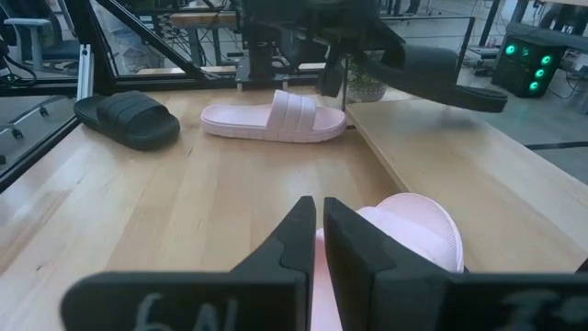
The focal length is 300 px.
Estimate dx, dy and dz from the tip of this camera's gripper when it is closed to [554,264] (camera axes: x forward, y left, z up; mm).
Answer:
(134, -204, -64)

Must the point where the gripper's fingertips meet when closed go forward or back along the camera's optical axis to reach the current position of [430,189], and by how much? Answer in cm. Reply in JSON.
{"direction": "forward", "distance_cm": 21.6}

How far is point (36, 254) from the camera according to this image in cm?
31.4

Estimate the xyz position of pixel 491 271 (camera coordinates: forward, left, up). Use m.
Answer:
(0.235, -0.157, -0.086)

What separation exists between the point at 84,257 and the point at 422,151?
41.3 centimetres

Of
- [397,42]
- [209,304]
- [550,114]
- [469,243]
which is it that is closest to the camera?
[209,304]

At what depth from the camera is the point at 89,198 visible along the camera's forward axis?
0.388 meters

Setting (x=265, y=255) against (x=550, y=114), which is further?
(x=550, y=114)

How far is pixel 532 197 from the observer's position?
1.026 feet

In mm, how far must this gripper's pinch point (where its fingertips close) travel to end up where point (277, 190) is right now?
292

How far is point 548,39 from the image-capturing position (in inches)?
107.68

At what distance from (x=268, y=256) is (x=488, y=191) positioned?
0.338 m

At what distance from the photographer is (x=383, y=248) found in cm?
6.7

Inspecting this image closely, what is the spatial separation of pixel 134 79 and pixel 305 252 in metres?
0.818

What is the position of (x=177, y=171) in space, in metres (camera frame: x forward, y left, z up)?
(0.436, 0.171, -0.011)

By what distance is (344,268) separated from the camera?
3.22 inches

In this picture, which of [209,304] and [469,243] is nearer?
[209,304]

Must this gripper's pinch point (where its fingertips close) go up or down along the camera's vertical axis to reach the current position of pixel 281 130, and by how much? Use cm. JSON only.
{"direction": "up", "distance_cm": 7.4}

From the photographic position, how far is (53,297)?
27.4 cm

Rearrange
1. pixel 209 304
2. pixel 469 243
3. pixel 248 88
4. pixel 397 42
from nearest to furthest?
pixel 209 304, pixel 469 243, pixel 397 42, pixel 248 88

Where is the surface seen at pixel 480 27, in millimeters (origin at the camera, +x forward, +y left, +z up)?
(3683, -2320, 1711)

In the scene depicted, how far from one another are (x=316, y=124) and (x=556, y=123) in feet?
9.642

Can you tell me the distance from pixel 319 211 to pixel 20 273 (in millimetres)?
316

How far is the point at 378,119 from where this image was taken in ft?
1.547

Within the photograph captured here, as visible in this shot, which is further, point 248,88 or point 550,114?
point 550,114

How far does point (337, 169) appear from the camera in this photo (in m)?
0.435

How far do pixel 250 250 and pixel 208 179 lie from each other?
145 millimetres
